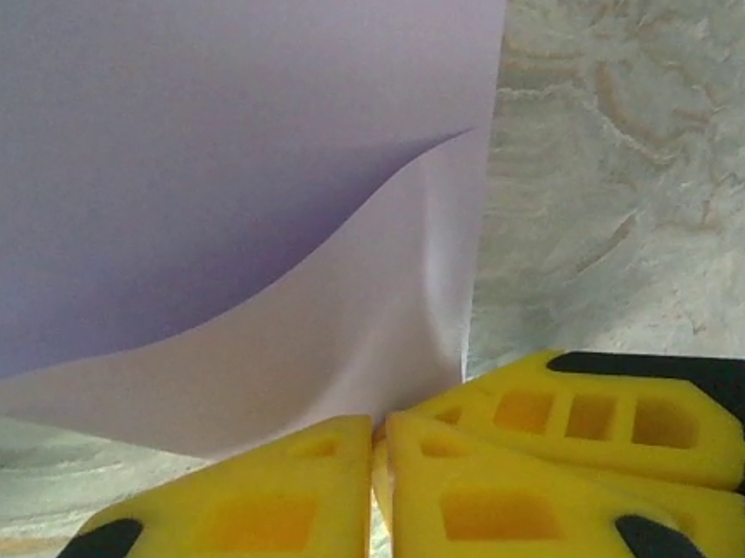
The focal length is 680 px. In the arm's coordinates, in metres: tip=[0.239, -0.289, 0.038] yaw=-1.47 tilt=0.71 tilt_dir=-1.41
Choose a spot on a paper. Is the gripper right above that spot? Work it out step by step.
Paper: at (137, 26)
Where the gripper would land: (284, 372)
Gap right in the image ≈ -0.016 m
Gap up in the image ≈ 0.057 m
Image right, in the arm's axes = (cos(yaw), sin(yaw)) = (cos(-1.47), sin(-1.47)) = (0.101, -0.995)
Image up, in the arm's axes = (-sin(yaw), cos(yaw)) = (0.995, 0.101)
Move = gap right * image right + gap up * image up = -0.016 * (0.101, -0.995) + 0.057 * (0.995, 0.101) = (0.055, 0.022) m
Target = tip + move = (0.239, -0.289) + (0.055, 0.022) = (0.294, -0.267) m
Length of the move = sqrt(0.055^2 + 0.022^2) = 0.059 m
Lined up (within 0.02 m)? 0.059 >= 0.02, so no
